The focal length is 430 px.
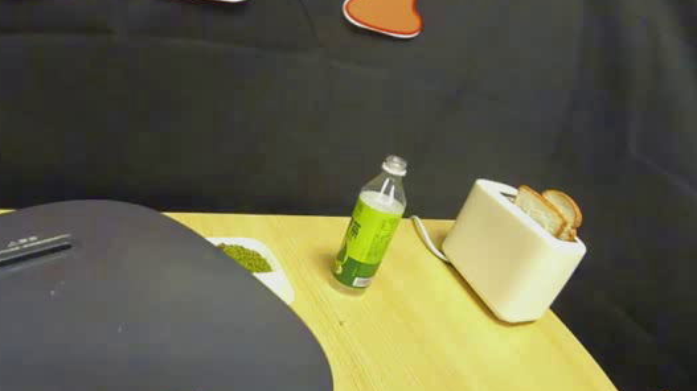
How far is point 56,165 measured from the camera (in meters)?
0.548

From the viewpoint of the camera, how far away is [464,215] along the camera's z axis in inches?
28.82

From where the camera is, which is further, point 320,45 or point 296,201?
point 296,201

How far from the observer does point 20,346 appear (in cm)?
14.0

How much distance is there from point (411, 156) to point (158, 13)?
54.1 cm

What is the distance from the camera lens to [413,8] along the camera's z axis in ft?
2.228

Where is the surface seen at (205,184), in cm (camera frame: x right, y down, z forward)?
(-23.9, -2.3, 68.5)

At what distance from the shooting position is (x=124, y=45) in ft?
1.658

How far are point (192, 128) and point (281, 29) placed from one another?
0.746 feet

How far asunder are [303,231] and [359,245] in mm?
186

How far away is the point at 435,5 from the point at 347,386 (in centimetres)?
68.7

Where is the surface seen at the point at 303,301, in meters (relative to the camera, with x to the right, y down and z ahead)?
(-0.052, 0.150, 0.516)

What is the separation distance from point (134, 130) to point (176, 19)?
0.679ft

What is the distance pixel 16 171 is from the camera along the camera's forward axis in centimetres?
52.4

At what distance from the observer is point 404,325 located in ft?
1.763

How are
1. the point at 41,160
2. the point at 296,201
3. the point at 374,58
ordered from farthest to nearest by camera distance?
the point at 296,201
the point at 374,58
the point at 41,160

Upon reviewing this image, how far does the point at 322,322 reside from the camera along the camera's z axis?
48.9 centimetres

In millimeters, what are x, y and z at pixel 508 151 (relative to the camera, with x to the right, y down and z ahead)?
(384, -118, 941)

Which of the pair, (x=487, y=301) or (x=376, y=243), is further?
(x=487, y=301)

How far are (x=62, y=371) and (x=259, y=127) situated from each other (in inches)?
22.73

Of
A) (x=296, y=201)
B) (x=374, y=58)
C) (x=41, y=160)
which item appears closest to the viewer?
(x=41, y=160)

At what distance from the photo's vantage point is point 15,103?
47.0cm

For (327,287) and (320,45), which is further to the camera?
(320,45)
